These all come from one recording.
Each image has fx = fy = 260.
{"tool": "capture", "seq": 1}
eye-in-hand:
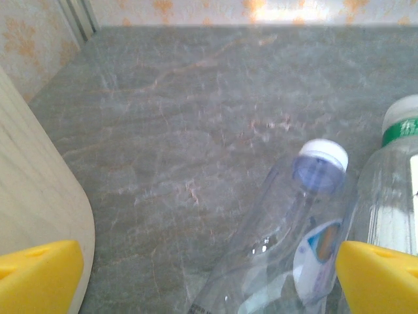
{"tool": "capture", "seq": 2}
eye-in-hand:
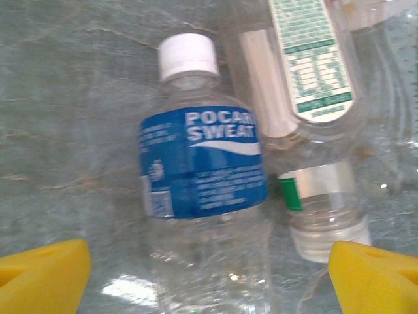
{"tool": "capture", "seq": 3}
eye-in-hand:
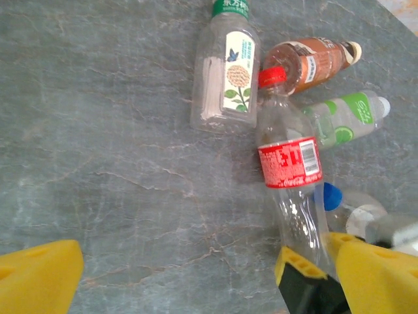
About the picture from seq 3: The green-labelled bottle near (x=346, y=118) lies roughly 274 millimetres from the fingertips.
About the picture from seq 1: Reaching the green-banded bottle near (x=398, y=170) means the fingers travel 101 millimetres to the right, 7 millimetres up and 52 millimetres forward.
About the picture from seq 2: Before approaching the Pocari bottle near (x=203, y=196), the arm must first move 2 millimetres to the left and 11 millimetres up.
